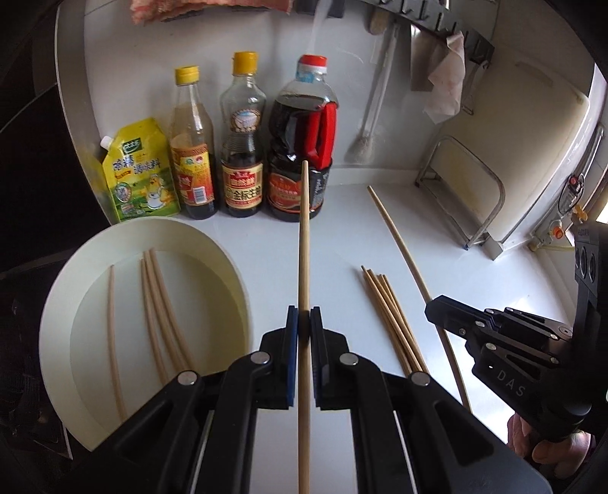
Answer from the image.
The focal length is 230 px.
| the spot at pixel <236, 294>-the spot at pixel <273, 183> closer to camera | the spot at pixel <236, 294> |
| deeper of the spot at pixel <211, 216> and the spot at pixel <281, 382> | the spot at pixel <211, 216> |
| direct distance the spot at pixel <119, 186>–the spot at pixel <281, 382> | 40.4 centimetres |
